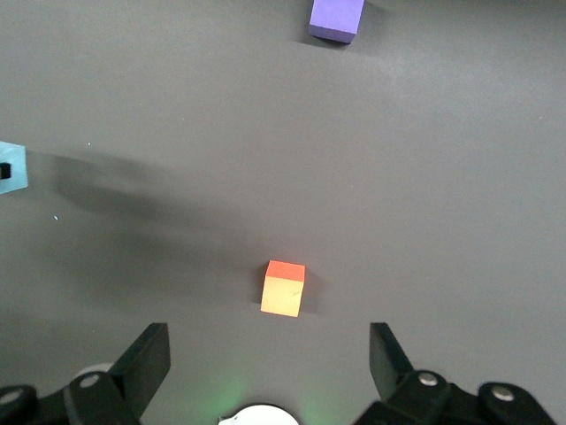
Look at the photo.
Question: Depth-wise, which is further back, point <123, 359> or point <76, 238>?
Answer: point <76, 238>

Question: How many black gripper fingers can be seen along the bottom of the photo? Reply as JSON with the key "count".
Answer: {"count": 2}

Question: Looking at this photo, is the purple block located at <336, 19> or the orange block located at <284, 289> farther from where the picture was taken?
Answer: the orange block

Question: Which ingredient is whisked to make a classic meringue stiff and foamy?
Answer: Egg whites

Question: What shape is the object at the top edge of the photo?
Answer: It is a block with flat sides and straight edges.

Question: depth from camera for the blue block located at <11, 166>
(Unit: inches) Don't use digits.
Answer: twenty-one inches

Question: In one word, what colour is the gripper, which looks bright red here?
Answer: Black

